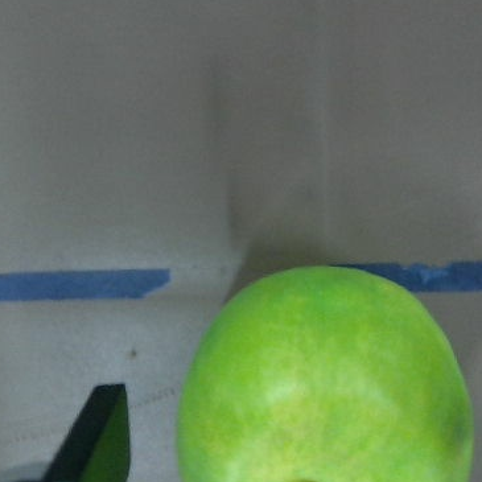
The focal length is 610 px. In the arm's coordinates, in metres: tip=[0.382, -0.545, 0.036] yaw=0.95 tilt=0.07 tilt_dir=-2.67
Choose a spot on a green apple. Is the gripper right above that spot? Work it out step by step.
Green apple: at (325, 384)
Going straight down, the gripper lands at: (310, 394)
Error right in the picture ≈ 0.003 m
Error up in the picture ≈ 0.013 m
Picture right, in the arm's axes = (cos(yaw), sin(yaw)) = (cos(0.95), sin(0.95)) = (0.582, 0.813)
Picture up, in the arm's axes = (-sin(yaw), cos(yaw)) = (-0.813, 0.582)
Move = error right × picture right + error up × picture up = 0.003 × (0.582, 0.813) + 0.013 × (-0.813, 0.582) = (-0.009, 0.010) m
New position = tip + move = (0.382, -0.545) + (-0.009, 0.010) = (0.373, -0.535) m
Length of the move = √((-0.009)² + 0.010²) = 0.013 m
Lined up (within 0.02 m)? 0.013 < 0.02, so yes
